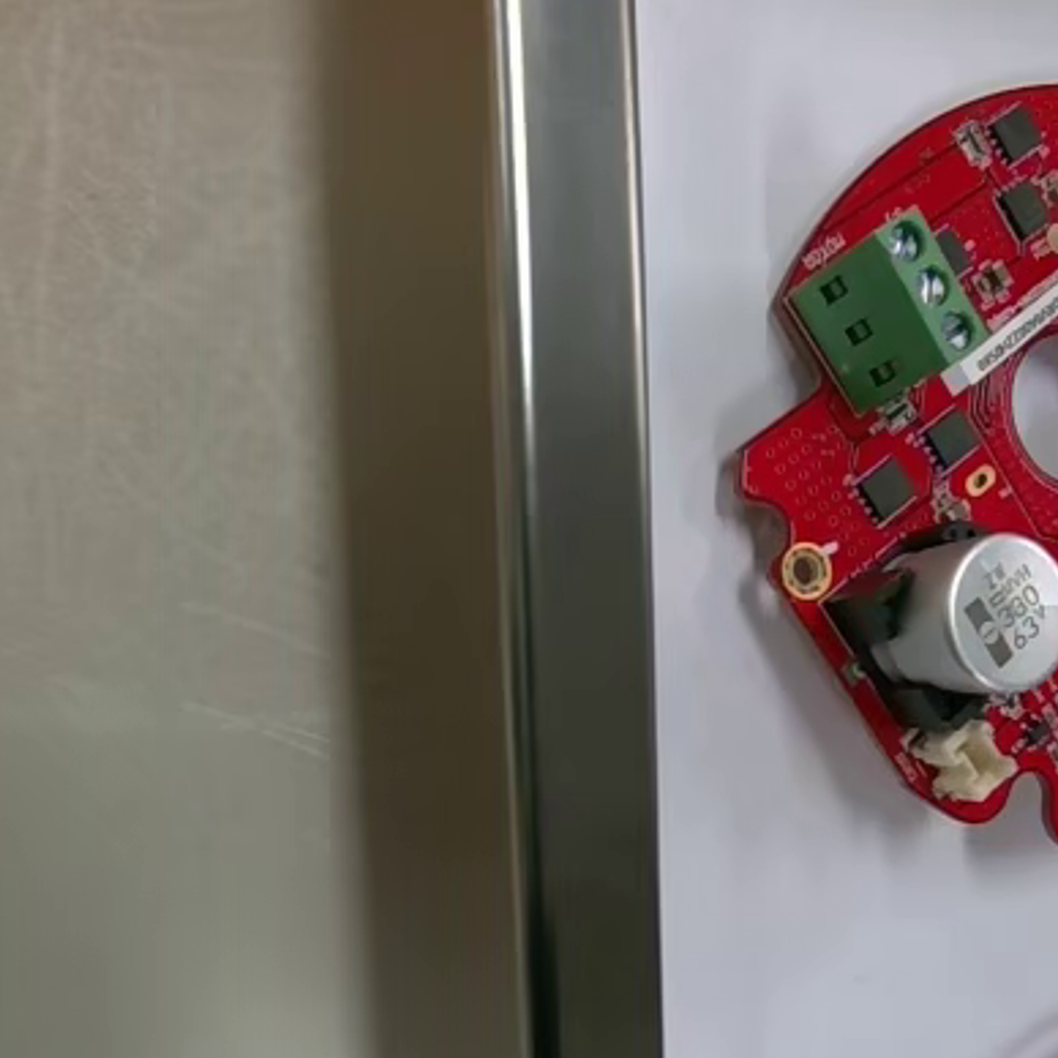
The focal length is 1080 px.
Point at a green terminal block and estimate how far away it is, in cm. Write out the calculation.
Location: (893, 312)
Opposite edges: (849, 250), (926, 375)
Apparent size = √((926 - 849)² + (375 - 250)²) = 147 px
Physical size ≈ 1.8 cm
Distance = focal length × physical size / apparent size = 1080 × 1.8 / 147 = 13.2 cm
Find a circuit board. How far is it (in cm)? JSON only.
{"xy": [1032, 214], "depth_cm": 14.5}
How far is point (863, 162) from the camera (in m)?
0.140
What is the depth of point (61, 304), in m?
0.101
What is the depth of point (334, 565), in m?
0.114
